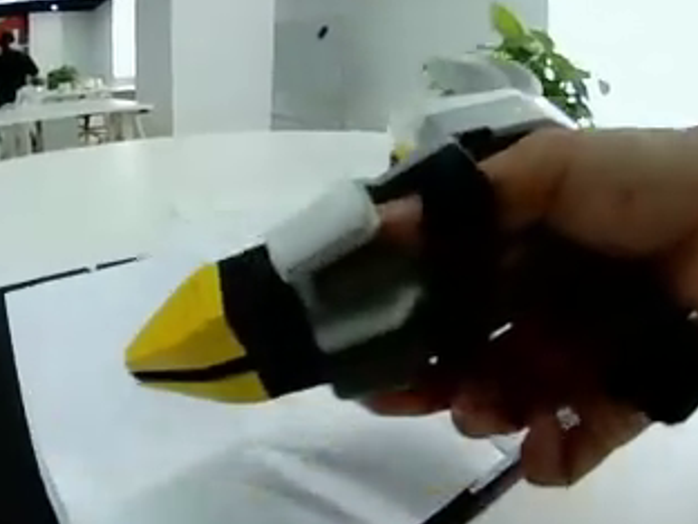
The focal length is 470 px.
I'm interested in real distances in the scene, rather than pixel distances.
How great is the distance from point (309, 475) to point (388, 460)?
36 millimetres

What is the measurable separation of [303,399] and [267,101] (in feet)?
10.22

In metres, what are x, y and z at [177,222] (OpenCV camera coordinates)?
(-0.173, -0.043, 0.461)

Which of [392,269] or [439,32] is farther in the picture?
[439,32]

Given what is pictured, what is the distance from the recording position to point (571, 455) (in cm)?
13.3

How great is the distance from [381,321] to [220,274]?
0.05 metres

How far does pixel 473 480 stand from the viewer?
18.7cm

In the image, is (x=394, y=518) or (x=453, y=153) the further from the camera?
(x=394, y=518)

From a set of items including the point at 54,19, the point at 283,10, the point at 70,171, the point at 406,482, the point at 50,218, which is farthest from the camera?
the point at 54,19

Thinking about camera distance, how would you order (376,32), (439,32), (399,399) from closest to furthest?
(399,399) → (439,32) → (376,32)

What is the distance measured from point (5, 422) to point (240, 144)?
85.1 cm

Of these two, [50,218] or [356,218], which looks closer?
[356,218]

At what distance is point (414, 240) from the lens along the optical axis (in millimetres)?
134

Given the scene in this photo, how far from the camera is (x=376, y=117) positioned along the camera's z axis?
3181 mm

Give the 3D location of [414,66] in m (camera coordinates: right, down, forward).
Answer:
(0.494, -1.269, 2.894)

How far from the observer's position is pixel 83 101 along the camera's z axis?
2545 mm

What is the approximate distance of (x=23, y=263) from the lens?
0.34 m

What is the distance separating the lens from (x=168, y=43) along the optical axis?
2.48 metres

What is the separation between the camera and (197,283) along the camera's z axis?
148 millimetres

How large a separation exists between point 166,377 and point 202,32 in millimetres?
2926

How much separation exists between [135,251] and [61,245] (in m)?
0.08

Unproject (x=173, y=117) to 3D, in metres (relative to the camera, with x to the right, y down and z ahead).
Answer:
(-1.009, -0.905, 2.631)

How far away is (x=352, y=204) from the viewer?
5.07 inches
